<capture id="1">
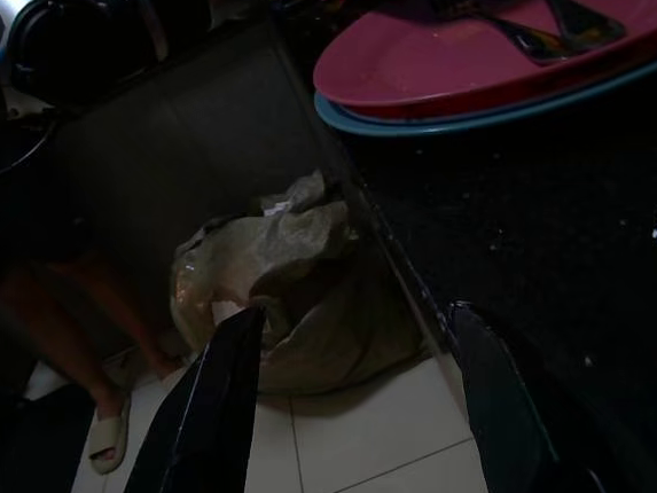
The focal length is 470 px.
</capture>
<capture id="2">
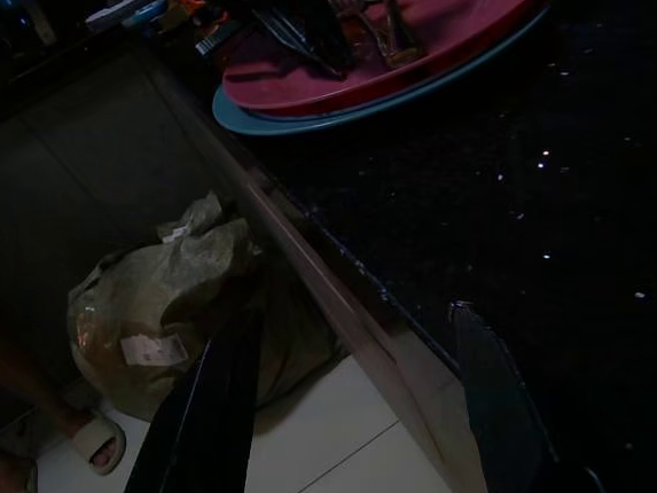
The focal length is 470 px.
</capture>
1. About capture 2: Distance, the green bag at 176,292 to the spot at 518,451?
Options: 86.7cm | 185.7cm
86.7cm
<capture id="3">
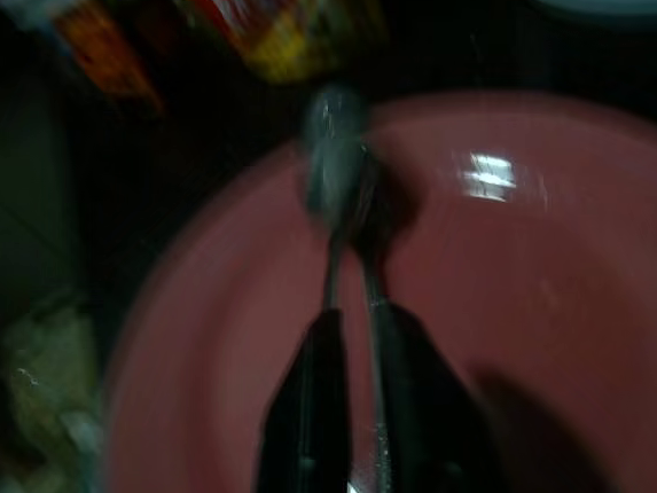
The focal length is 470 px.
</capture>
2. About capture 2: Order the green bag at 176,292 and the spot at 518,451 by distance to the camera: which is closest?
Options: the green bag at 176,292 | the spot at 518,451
the spot at 518,451
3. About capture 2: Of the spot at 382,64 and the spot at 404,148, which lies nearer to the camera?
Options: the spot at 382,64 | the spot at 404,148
the spot at 404,148
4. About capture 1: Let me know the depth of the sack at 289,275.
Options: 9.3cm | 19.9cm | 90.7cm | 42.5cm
90.7cm
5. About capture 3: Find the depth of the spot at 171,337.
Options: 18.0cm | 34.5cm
18.0cm
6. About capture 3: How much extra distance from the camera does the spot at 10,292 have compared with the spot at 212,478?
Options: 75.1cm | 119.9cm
75.1cm
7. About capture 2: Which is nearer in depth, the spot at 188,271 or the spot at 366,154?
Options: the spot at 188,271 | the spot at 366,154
the spot at 366,154
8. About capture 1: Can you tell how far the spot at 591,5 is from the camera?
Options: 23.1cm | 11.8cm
23.1cm
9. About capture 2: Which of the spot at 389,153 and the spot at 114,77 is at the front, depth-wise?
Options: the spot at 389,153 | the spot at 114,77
the spot at 389,153
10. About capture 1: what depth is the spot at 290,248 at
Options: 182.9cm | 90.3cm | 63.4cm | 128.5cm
90.3cm
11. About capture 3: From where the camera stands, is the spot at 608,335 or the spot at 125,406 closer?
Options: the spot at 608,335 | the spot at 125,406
the spot at 608,335
